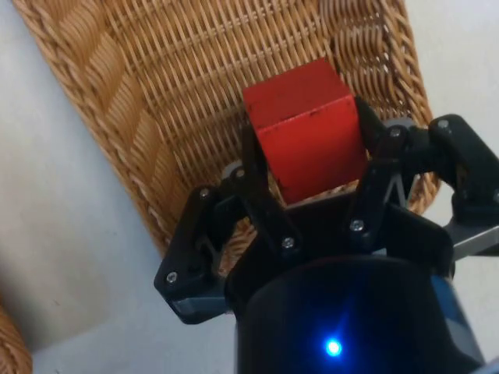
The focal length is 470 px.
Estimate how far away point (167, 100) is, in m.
0.31
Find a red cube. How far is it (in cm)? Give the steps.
Pixel: (313, 144)
Edges: (262, 149), (356, 111)
Apparent size = √((356 - 262)² + (149 - 111)²) = 101 px
Real size ≈ 4.2 cm
Distance from the camera = focal length × real size / apparent size = 470 × 4.2 / 101 = 19.5 cm
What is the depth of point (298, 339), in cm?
10.9
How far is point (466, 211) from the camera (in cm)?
14.5
